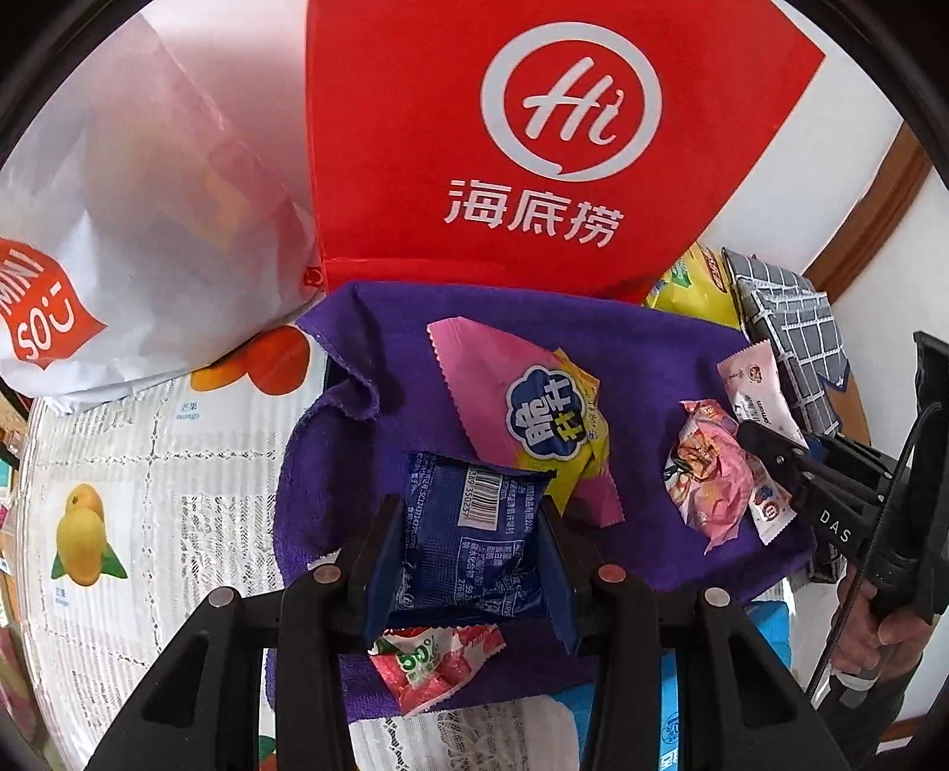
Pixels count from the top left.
Prompt: width check, the white barcode vs 30 mm: is it wider
Response: no

Prompt: If I'm looking through this camera, how far away is the crumpled purple fleece cloth? I need it in millimeters.
Response: roughly 203 mm

Prompt: Quick check: how far is the crumpled purple fleece cloth at (x=386, y=331) from the red-and-white strawberry candy pouch at (x=432, y=659)? I need it in millimeters.
Response: roughly 168 mm

